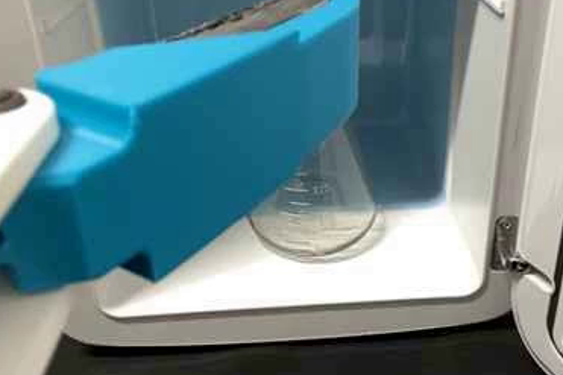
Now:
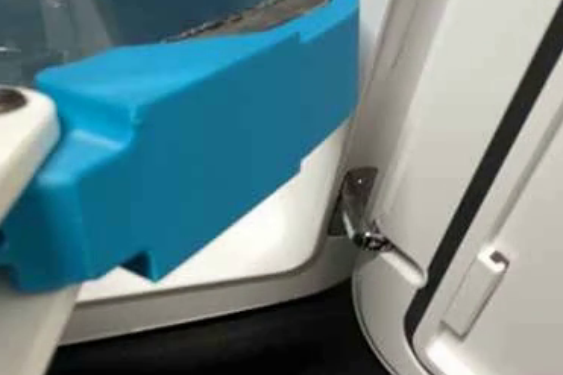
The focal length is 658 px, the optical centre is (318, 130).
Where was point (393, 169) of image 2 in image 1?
[525, 210]
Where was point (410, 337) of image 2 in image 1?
[551, 334]
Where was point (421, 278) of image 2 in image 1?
[551, 287]
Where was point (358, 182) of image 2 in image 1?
[506, 228]
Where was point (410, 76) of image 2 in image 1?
[525, 150]
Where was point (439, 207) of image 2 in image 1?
[552, 231]
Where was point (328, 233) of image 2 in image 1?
[491, 267]
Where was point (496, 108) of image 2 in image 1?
out of view
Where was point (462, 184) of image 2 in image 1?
[562, 212]
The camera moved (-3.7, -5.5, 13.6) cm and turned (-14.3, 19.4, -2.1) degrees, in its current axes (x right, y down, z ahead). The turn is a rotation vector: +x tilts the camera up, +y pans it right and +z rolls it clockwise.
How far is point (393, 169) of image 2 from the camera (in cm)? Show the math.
In image 1: (525, 210)
Lens distortion: small
Without the rotation = (525, 210) rotated by (14.3, -19.4, 2.1) degrees = (295, 47)
Parallax in y = 47 - 169 = -122 px
Pixels from centre = 47 - 130 = -83 px
Depth = (focal length * move down - pixels from centre * move ahead) / parallax = (658 * (-5.5) - (-83) * 13.6) / (-122) = (-3619 - (-1128.8)) / (-122) = -2490.2 / (-122) = 20.4 cm
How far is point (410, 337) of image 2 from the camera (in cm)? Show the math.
In image 1: (551, 334)
Lens distortion: small
Without the rotation = (551, 334) rotated by (14.3, -19.4, 2.1) degrees = (310, 160)
Parallax in y = 160 - 337 = -177 px
Pixels from centre = 160 - 130 = 30 px
Depth = (focal length * move down - pixels from centre * move ahead) / parallax = (658 * (-5.5) - 30 * 13.6) / (-177) = (-3619 - 408) / (-177) = -4027 / (-177) = 22.8 cm
